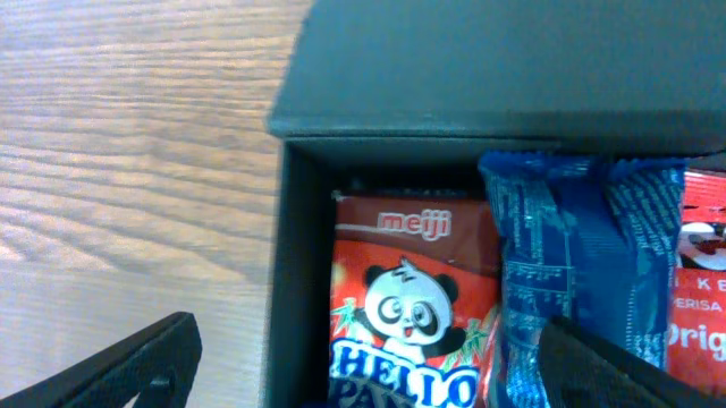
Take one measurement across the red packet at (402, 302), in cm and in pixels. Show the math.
Physical size ≈ 5.5 cm
Opposite edges: (331, 301), (496, 304)
Size in pixels = √((496 - 331)² + (304 - 301)²) = 165 px
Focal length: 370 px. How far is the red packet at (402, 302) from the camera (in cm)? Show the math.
Distance from the camera = focal length × physical size / size in pixels = 370 × 5.5 / 165 = 12.3 cm
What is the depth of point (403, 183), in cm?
13.4
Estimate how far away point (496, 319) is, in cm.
11.2
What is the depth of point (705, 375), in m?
0.104
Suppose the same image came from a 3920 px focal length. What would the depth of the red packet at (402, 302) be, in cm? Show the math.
Distance from the camera = focal length × physical size / size in pixels = 3920 × 5.5 / 165 = 130.7 cm
